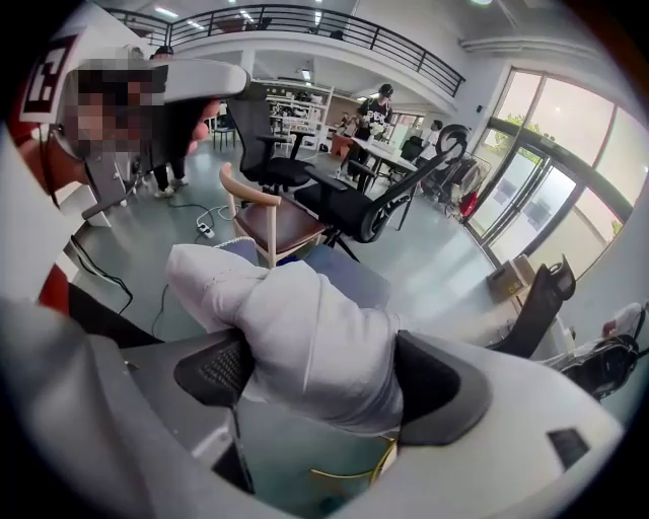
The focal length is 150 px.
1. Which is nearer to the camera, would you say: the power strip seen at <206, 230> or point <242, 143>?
Point <242, 143>
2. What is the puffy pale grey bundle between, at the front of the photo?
It is between the two dark pads of the gripper.
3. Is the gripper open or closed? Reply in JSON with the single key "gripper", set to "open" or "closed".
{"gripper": "open"}
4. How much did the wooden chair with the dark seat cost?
The photo can't tell me what the chair cost.
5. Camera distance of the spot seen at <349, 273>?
0.71 m
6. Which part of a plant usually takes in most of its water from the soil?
The roots
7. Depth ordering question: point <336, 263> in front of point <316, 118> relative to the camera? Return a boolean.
True
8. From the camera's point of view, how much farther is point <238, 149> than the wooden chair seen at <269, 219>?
2.32 m
